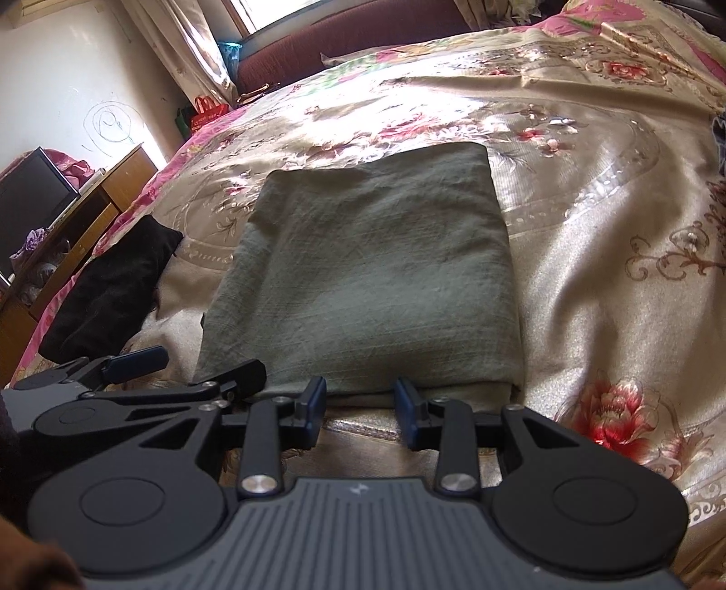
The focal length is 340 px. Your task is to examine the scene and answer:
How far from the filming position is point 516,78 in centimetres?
43.6

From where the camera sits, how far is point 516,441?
7.0 centimetres

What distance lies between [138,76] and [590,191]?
112.18 inches

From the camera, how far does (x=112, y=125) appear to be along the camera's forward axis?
61.35 inches

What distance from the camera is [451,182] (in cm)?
23.9

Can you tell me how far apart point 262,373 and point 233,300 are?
0.06 m

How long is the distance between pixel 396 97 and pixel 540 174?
387 millimetres

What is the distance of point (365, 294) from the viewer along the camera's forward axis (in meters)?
0.21

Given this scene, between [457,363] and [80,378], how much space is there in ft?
0.70

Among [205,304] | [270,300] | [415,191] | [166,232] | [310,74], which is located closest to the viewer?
[270,300]

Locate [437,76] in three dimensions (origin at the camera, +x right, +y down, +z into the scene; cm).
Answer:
(14.9, -44.2, 53.2)

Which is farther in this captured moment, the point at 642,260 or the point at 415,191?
the point at 415,191

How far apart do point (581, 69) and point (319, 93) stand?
690 mm

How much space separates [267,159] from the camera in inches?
21.39

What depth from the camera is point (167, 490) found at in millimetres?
49

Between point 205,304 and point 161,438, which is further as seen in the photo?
point 205,304

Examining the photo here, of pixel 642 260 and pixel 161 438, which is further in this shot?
pixel 642 260

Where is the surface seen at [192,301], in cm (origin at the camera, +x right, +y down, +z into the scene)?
(-18.6, -0.5, 34.2)

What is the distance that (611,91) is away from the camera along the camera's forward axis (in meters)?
0.31

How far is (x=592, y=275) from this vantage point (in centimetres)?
17.6

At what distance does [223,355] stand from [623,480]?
0.20 m

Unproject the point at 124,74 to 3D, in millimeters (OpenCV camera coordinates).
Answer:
(-1706, -1673, 1550)

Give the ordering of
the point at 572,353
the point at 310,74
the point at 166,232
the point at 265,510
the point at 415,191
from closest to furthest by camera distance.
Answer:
the point at 265,510 < the point at 572,353 < the point at 415,191 < the point at 166,232 < the point at 310,74
